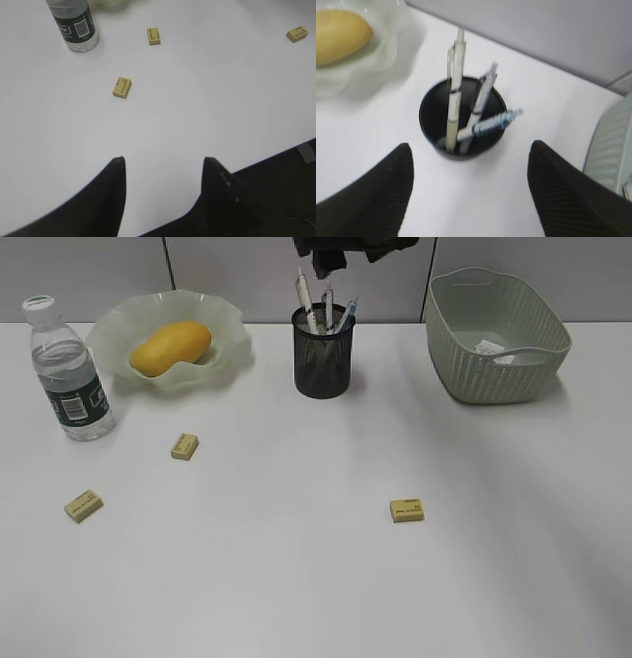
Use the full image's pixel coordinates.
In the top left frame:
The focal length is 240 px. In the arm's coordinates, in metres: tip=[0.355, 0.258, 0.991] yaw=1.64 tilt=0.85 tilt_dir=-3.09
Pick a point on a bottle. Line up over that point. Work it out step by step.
Bottle: pixel (74, 24)
Where the gripper would land: (156, 216)
Gap right in the image ≈ -0.134 m
Gap up in the image ≈ 0.273 m
Image right, in the arm's axes = (cos(yaw), sin(yaw)) = (cos(1.64), sin(1.64)) = (-0.069, 0.998)
Image up, in the arm's axes = (-sin(yaw), cos(yaw)) = (-0.998, -0.069)
Move = gap right · image right + gap up · image up = -0.134 · (-0.069, 0.998) + 0.273 · (-0.998, -0.069) = (-0.263, -0.153) m
New position = tip + move = (0.355, 0.258) + (-0.263, -0.153) = (0.092, 0.105) m
Distance to move = √((-0.263)² + (-0.153)²) = 0.304 m
Lined up to begin with (within 0.02 m)? 0.304 ≥ 0.02, so no
